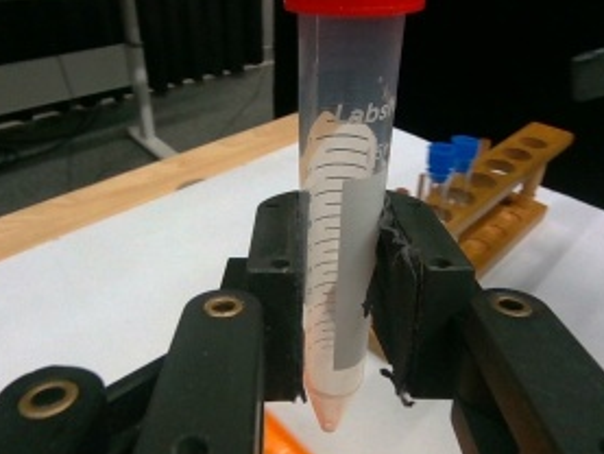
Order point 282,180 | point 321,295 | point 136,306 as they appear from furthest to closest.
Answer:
point 282,180 → point 136,306 → point 321,295

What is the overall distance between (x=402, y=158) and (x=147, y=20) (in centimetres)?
196.9

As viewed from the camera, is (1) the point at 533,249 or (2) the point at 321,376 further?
(1) the point at 533,249

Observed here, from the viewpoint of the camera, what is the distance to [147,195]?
0.489 m

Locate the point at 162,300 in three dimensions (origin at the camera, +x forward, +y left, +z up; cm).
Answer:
(34.0, 10.1, -5.2)

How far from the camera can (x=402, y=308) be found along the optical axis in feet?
0.263

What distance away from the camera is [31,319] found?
0.320 m

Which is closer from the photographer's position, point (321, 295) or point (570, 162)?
point (321, 295)

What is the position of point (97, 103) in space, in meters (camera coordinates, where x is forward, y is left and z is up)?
(2.156, 0.948, 0.569)

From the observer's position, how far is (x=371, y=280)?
3.72 inches

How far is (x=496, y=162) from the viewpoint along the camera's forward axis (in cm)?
35.2

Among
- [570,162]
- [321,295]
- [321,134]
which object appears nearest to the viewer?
[321,134]

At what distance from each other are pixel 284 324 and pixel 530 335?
3.6 cm

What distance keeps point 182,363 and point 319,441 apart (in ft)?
0.738

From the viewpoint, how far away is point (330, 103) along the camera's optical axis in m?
0.069

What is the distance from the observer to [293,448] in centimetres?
20.7

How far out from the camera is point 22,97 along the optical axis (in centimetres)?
154.9

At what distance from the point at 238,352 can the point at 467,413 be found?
38 mm

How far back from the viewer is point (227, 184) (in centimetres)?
47.2

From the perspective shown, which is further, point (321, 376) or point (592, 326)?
point (592, 326)

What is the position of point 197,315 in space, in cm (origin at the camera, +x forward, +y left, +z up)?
(6.8, 1.5, -1.3)

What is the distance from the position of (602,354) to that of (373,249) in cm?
30.1

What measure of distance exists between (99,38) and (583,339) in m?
2.118
